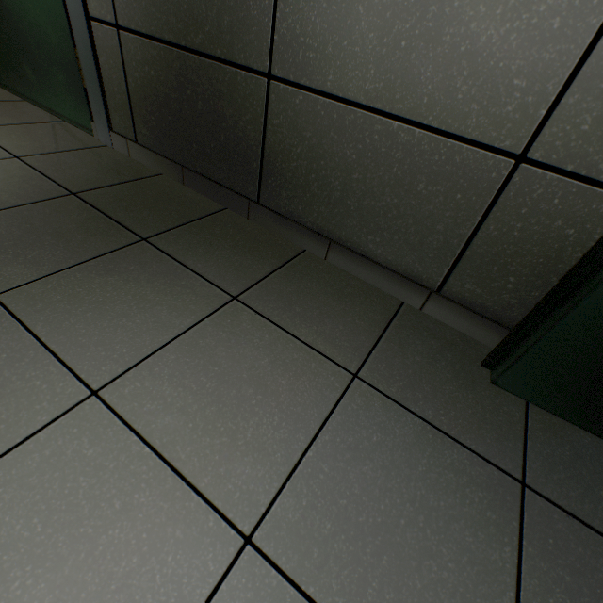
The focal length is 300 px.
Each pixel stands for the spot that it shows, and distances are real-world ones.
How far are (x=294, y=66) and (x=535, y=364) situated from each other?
4.11 feet

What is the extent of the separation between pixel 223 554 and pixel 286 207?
123cm

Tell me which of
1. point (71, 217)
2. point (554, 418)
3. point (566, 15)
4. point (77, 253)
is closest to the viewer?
point (566, 15)

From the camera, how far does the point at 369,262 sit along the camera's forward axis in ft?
4.16

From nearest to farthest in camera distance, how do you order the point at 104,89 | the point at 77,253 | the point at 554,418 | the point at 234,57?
the point at 554,418 → the point at 77,253 → the point at 234,57 → the point at 104,89

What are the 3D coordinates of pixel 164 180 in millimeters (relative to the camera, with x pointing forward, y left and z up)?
(1681, 764, 675)

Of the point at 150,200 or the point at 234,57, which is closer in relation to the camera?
the point at 234,57

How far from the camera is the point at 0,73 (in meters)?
2.20

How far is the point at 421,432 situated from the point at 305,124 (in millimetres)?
1133

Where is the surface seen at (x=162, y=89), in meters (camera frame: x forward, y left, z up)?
(1.46, 0.67, 1.02)

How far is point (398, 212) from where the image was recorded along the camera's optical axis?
112 cm

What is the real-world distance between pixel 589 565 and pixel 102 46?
8.73 feet

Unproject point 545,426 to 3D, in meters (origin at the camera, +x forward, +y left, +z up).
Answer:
(0.93, -0.76, -0.39)

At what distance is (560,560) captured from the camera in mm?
672

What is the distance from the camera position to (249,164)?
1.39m

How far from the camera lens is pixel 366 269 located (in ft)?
4.24

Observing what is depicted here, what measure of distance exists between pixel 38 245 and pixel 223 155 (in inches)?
33.2

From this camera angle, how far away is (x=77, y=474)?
0.62 m

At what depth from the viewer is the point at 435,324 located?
1196 mm

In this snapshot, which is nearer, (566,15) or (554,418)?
(566,15)

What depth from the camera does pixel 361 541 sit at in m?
0.63

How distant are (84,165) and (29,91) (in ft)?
3.70
